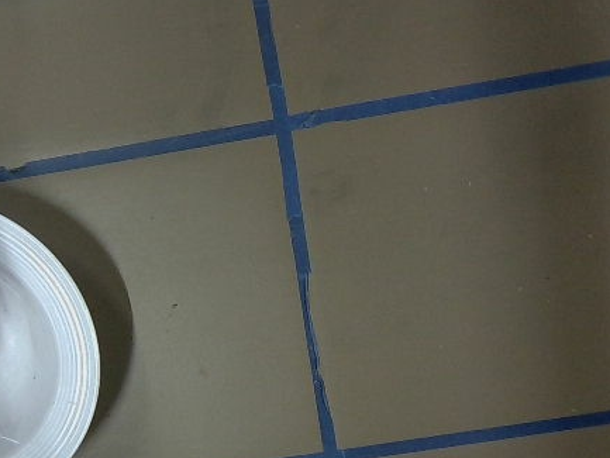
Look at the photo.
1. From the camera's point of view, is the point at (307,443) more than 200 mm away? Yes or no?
yes
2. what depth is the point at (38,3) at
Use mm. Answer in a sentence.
From the lens, the point at (38,3) is about 425 mm away.
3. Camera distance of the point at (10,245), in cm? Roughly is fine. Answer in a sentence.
The point at (10,245) lies at roughly 41 cm from the camera.
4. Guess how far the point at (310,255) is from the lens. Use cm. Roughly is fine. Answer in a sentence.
Measured from the camera, the point at (310,255) is 45 cm away.
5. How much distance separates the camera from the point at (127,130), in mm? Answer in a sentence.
The estimated depth of the point at (127,130) from the camera is 437 mm.
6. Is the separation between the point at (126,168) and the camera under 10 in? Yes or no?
no
